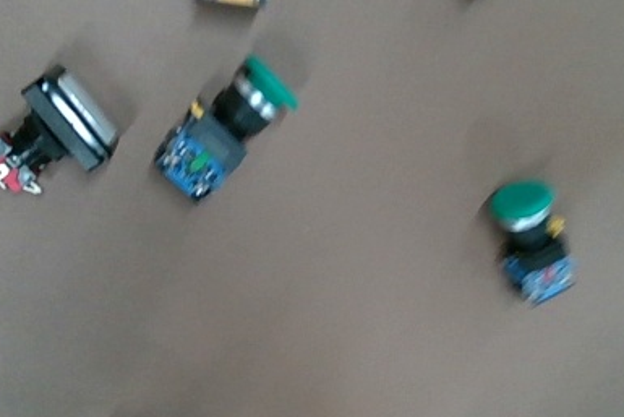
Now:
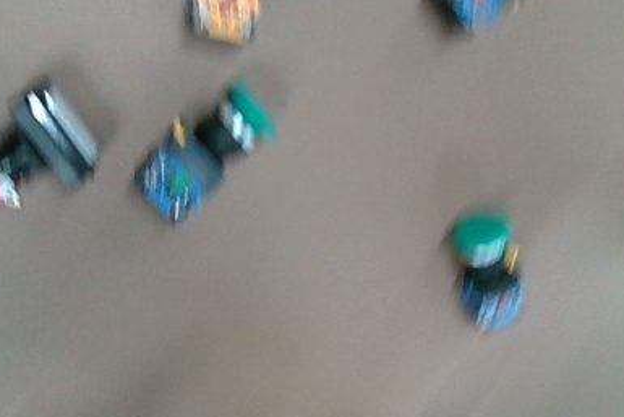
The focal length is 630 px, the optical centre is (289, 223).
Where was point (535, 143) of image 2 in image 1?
[573, 103]
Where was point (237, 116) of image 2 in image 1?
[255, 91]
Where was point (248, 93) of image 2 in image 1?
[266, 66]
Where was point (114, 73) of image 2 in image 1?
[128, 54]
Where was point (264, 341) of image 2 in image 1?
[300, 327]
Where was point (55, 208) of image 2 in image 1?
[78, 197]
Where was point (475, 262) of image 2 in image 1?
[517, 231]
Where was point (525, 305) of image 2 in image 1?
[575, 278]
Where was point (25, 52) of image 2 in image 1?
[37, 38]
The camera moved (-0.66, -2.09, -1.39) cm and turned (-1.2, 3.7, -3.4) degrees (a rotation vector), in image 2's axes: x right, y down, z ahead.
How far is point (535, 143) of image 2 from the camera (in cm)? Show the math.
Match in image 1: (573, 103)
Lens distortion: small
Corrected for the turn = (573, 103) rotated by (1.2, -3.7, 3.4) degrees = (533, 108)
Disparity in y = 108 - 143 = -35 px
Pixels from centre = 108 - 223 = -115 px
Depth = (focal length × move down - pixels from centre × move ahead) / disparity = (630 × (-2.09) - (-115) × (-1.39)) / (-35) = (-1316.7 - 159.85) / (-35) = -1476.55 / (-35) = 42.2 cm
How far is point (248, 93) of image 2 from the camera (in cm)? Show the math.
Match in image 1: (266, 66)
Lens distortion: small
Corrected for the turn = (266, 66) rotated by (1.2, -3.7, 3.4) degrees = (235, 49)
Disparity in y = 49 - 93 = -44 px
Pixels from centre = 49 - 223 = -174 px
Depth = (focal length × move down - pixels from centre × move ahead) / disparity = (630 × (-2.09) - (-174) × (-1.39)) / (-44) = (-1316.7 - 241.86) / (-44) = -1558.56 / (-44) = 35.4 cm
